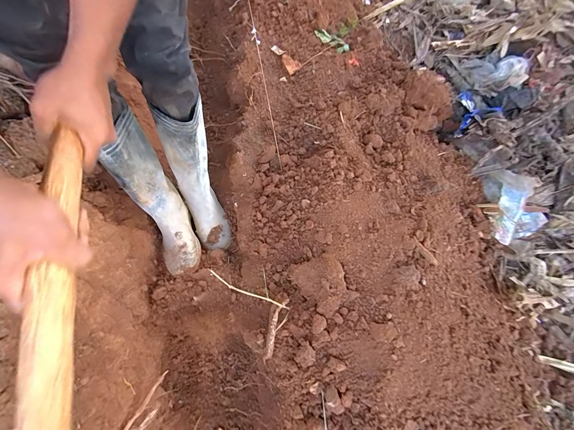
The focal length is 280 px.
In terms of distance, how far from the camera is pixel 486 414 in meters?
0.574

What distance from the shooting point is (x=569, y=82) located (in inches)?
34.94

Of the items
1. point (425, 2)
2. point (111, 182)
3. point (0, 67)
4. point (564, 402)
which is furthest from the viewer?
point (425, 2)

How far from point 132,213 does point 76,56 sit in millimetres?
445

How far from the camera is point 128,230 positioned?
657 mm

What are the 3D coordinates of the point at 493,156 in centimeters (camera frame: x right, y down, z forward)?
(67.4, -19.2, 91.8)

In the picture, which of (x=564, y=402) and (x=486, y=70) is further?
(x=486, y=70)

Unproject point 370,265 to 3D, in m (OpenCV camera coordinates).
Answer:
(0.179, 0.108, 0.601)

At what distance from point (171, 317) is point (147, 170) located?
0.353 meters

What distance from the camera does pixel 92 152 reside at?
1.147 feet

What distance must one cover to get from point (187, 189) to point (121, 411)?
480 millimetres

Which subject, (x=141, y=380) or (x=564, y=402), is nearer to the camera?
(x=141, y=380)

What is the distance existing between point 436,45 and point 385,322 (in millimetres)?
1036

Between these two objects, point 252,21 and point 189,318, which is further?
point 252,21

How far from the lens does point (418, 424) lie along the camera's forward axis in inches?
22.12

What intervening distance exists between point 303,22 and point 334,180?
2.318ft

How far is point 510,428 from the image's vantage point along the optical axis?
577mm

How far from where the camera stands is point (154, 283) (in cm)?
67.0

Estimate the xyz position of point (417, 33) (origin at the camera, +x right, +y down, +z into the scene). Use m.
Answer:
(0.518, -0.723, 1.117)

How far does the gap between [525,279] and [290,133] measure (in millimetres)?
846

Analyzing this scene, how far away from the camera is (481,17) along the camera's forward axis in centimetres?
103.1

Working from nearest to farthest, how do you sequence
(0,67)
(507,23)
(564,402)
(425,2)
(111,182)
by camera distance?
(0,67), (111,182), (564,402), (507,23), (425,2)

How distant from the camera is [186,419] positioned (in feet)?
2.227
